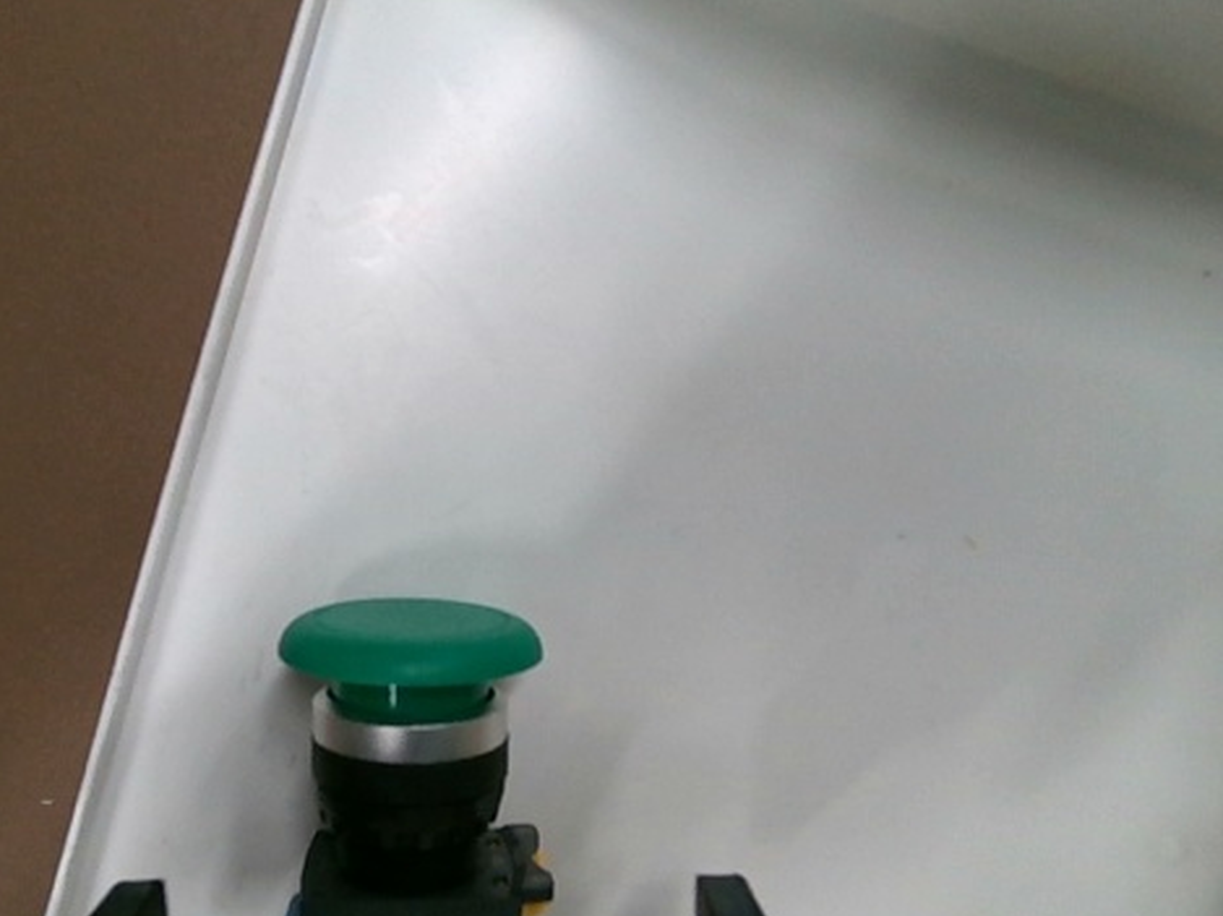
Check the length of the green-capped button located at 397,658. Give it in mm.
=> The object referred to as the green-capped button located at 397,658 is roughly 36 millimeters long.
